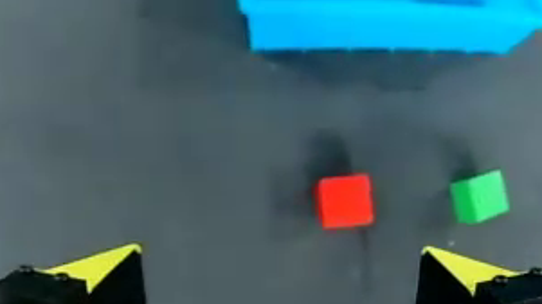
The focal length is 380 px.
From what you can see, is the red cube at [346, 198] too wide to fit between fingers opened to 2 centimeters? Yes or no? Yes.
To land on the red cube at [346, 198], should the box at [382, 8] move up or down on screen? down
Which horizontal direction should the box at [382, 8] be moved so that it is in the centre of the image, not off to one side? left
